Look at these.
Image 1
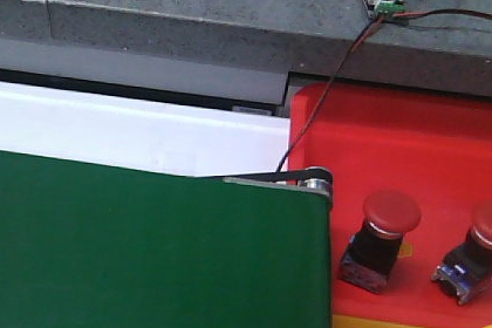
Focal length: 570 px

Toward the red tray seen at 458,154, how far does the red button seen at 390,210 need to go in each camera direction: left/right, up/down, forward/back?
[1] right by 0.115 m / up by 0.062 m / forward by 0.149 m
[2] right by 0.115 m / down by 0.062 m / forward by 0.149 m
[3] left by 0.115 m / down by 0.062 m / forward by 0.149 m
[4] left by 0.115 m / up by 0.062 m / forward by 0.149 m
1
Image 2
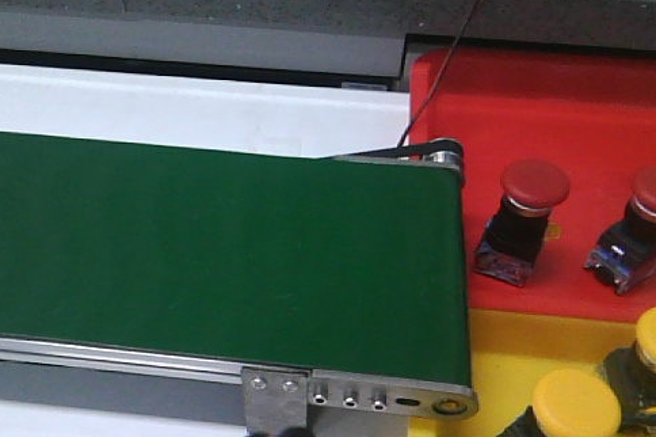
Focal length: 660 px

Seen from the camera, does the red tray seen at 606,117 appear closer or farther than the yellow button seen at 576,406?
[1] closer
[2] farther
2
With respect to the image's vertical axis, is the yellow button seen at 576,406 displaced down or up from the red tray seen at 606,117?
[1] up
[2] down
2
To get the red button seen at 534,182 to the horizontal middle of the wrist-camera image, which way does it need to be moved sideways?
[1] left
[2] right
1
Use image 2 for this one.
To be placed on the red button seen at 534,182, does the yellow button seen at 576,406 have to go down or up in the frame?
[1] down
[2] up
2
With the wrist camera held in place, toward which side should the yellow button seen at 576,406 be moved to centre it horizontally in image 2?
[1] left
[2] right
1
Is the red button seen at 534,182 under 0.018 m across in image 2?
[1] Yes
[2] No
2
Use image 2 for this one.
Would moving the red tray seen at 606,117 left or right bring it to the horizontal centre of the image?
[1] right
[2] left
2
